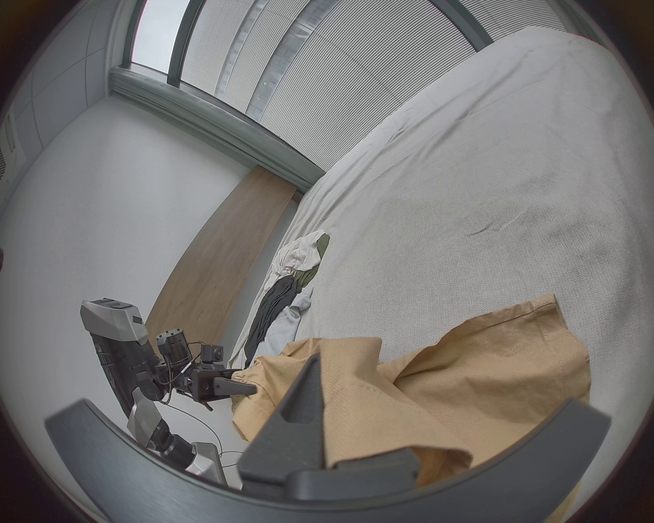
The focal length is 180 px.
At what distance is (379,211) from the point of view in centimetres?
37.3

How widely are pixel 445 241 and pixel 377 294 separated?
0.414ft

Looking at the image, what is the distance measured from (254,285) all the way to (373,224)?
875mm

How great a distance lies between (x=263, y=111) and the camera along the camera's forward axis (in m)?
0.989

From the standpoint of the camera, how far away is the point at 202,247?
88.6cm

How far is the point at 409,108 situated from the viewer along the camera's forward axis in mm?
564

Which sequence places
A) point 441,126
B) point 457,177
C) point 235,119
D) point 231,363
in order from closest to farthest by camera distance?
point 457,177
point 441,126
point 231,363
point 235,119

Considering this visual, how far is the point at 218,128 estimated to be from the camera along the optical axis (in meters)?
0.977

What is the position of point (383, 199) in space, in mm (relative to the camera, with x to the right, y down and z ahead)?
(130, -143, 382)

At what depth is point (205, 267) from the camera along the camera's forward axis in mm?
868

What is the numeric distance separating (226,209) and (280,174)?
20.56 inches

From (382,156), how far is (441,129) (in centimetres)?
22.5

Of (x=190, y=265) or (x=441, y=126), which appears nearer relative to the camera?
(x=441, y=126)

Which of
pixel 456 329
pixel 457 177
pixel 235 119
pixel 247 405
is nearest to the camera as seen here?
pixel 456 329

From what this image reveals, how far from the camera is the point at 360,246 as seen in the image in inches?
14.65

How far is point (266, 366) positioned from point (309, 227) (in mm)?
605

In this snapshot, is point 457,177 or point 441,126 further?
point 441,126

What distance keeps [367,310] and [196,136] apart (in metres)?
1.790

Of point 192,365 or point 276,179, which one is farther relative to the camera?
point 276,179

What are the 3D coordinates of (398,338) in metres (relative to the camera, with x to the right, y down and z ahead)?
(0.090, 0.095, 0.201)

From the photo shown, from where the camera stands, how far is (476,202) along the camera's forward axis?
0.186 m

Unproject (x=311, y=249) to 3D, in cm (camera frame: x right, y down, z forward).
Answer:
(-4.7, -3.8, 54.2)

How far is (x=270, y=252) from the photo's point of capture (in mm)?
1157
